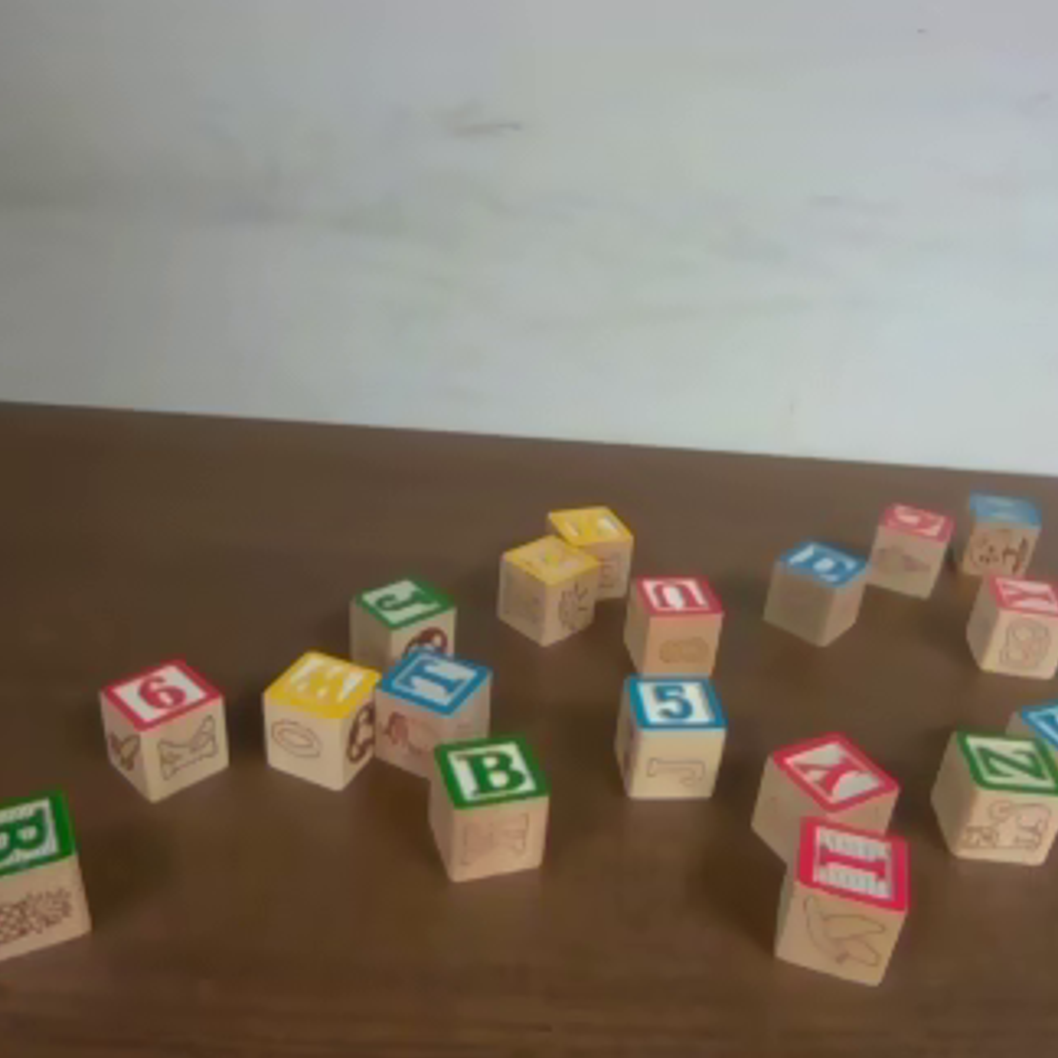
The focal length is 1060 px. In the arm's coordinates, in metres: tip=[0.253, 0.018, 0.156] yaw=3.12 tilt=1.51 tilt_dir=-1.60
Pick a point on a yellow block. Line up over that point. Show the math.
Yellow block: at (328, 687)
Spot straight below the gripper: below the image
Error right in the image: about -0.049 m
Error up in the image: about 0.224 m
Image right, in the arm's axes = (cos(yaw), sin(yaw)) = (cos(3.12), sin(3.12)) = (-1.000, 0.022)
Image up, in the arm's axes = (-sin(yaw), cos(yaw)) = (-0.022, -1.000)
Move = error right * image right + error up * image up = -0.049 * (-1.000, 0.022) + 0.224 * (-0.022, -1.000) = (0.044, -0.225) m
Goal = tip + move = (0.253, 0.018) + (0.044, -0.225) = (0.297, -0.207) m
Distance to move = sqrt(0.044^2 + (-0.225)^2) = 0.229 m
Lined up already (within 0.02 m)? 0.229 >= 0.02, so no
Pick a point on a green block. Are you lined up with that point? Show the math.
Green block: at (11, 837)
Spot straight below the gripper: below the image
Error right in the image: about -0.125 m
Error up in the image: about 0.148 m
Image right, in the arm's axes = (cos(yaw), sin(yaw)) = (cos(3.12), sin(3.12)) = (-1.000, 0.022)
Image up, in the arm's axes = (-sin(yaw), cos(yaw)) = (-0.022, -1.000)
Move = error right * image right + error up * image up = -0.125 * (-1.000, 0.022) + 0.148 * (-0.022, -1.000) = (0.122, -0.151) m
Goal = tip + move = (0.253, 0.018) + (0.122, -0.151) = (0.375, -0.133) m
Distance to move = sqrt(0.122^2 + (-0.151)^2) = 0.194 m
Lined up (within 0.02 m)? 0.194 >= 0.02, so no
